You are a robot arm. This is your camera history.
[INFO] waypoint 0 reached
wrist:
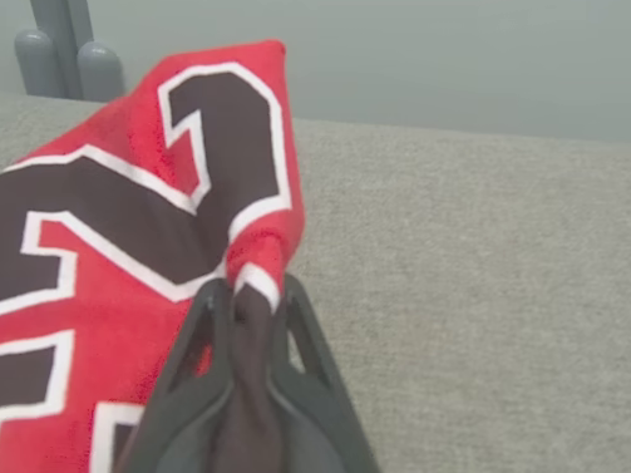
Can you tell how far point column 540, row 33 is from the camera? 513 mm
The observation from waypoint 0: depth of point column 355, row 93 557 mm
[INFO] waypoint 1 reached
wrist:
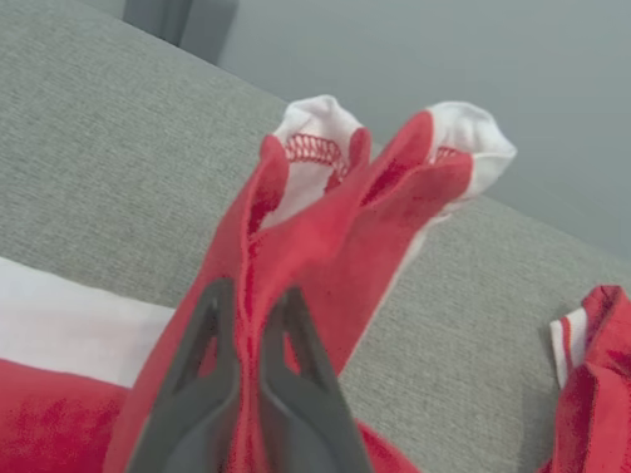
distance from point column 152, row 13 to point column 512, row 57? 325 mm
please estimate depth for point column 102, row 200 204 mm
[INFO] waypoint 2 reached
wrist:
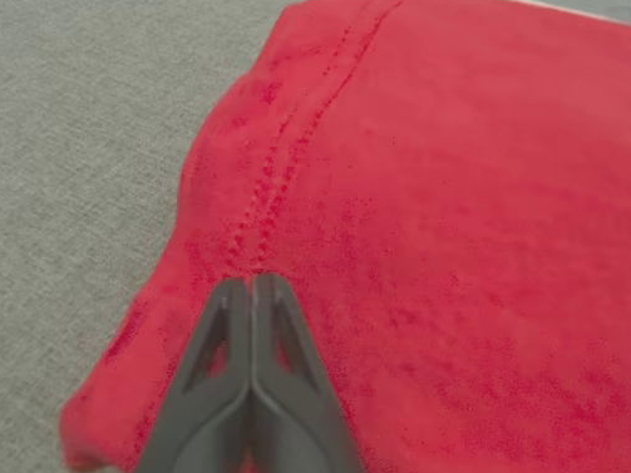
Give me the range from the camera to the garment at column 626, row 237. 94 mm
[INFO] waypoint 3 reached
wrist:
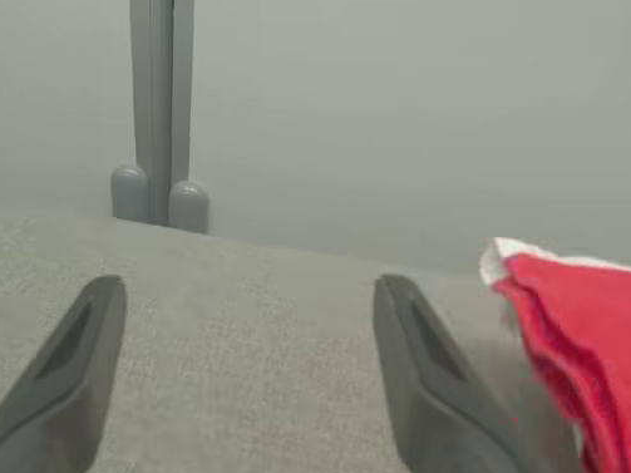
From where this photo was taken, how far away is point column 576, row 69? 529 mm
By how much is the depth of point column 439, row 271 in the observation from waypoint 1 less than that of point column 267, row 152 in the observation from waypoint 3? 340 mm
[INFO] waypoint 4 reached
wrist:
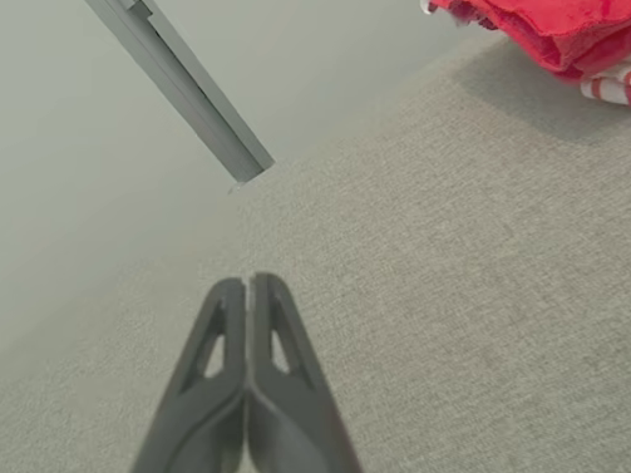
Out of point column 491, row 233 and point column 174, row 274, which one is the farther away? Point column 174, row 274
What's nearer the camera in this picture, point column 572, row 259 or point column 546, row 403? Point column 546, row 403
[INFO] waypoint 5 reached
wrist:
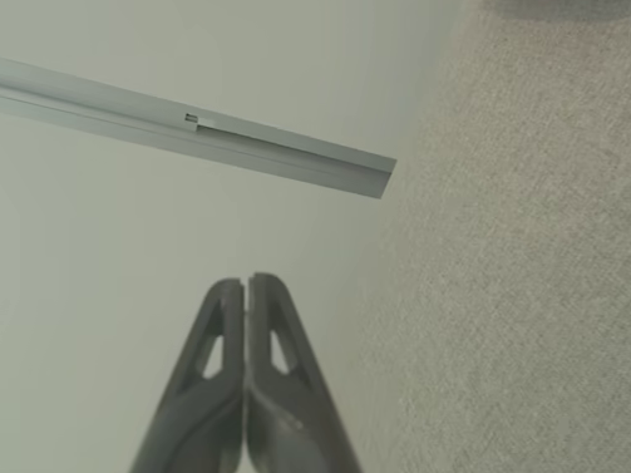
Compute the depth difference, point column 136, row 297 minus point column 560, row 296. 578 mm
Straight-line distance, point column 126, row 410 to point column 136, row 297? 201 mm
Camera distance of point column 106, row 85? 668 mm
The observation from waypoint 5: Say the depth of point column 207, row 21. 653 mm
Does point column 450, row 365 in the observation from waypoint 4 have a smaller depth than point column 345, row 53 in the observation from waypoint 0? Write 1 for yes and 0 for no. 1
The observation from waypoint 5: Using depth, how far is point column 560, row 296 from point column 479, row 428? 64 mm
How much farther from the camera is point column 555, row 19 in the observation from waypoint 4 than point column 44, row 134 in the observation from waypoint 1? 34 mm
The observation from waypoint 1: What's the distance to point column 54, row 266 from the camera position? 181 mm
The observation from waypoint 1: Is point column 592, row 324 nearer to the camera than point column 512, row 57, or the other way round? Point column 592, row 324
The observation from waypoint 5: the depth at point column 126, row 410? 892 mm
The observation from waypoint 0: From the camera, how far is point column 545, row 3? 496 mm
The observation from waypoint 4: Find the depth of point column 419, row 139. 351 mm
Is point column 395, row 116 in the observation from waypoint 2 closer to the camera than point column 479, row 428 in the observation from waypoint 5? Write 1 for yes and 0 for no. 1
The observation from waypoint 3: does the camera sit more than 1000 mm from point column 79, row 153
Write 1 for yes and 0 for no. 0
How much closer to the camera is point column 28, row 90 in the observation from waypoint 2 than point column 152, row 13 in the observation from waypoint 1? 380 mm
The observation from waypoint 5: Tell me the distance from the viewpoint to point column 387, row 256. 393 mm
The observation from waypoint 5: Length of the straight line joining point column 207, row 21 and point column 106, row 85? 134 mm
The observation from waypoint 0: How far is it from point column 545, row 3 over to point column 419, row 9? 93 mm
